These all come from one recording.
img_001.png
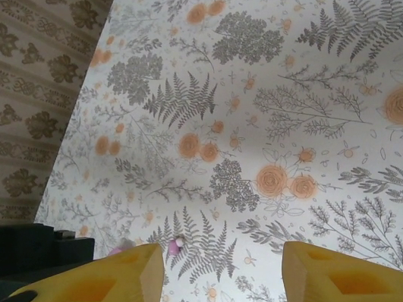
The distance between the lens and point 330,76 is 356 millimeters.
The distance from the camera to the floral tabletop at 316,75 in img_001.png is 368 millimeters.
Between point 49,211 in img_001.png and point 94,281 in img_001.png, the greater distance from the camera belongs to point 49,211 in img_001.png.
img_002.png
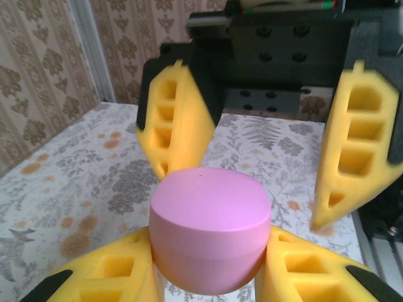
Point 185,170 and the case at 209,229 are 35 millimeters apart.
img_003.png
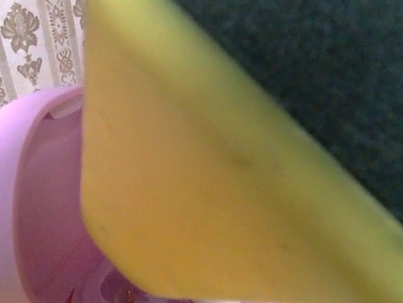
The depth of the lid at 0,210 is 54 millimeters.
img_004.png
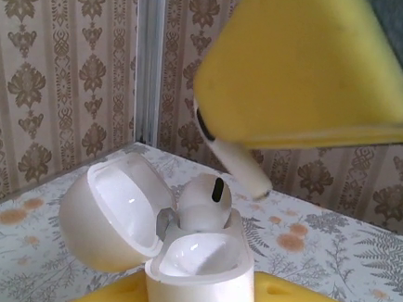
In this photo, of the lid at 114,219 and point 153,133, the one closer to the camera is the lid at 114,219.
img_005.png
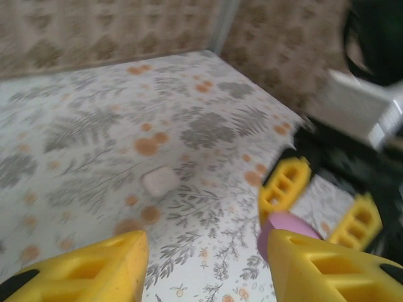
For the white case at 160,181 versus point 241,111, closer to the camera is the white case at 160,181.
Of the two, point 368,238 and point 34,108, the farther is point 34,108.
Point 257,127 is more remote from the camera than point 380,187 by 468 millimeters.
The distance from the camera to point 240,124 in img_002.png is 666 millimeters.
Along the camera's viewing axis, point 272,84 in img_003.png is 29 millimeters out.
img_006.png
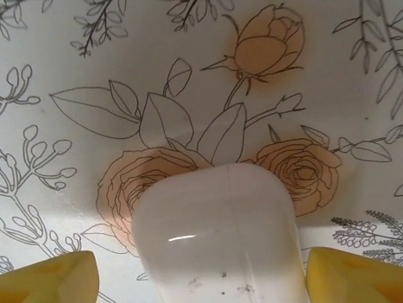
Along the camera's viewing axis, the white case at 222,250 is 88 millimeters out.
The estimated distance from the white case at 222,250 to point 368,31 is 67 millimeters.
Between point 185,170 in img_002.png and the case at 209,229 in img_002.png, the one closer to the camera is the case at 209,229 in img_002.png.
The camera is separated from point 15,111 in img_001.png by 664 millimeters.
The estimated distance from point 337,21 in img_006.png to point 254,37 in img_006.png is 21 millimeters.
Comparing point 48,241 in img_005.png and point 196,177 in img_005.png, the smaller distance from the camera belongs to point 48,241 in img_005.png.
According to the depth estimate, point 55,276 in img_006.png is 76 millimeters from the camera.
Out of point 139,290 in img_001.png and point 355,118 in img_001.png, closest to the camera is point 139,290 in img_001.png.
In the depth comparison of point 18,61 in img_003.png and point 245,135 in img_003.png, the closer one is point 245,135 in img_003.png.
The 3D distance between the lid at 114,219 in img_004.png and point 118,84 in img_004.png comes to 733 millimeters.
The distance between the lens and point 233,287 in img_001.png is 375 millimeters.
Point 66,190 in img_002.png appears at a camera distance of 490 millimeters.
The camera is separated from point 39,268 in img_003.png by 65 millimeters.
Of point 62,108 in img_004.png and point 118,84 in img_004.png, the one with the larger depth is point 118,84 in img_004.png.
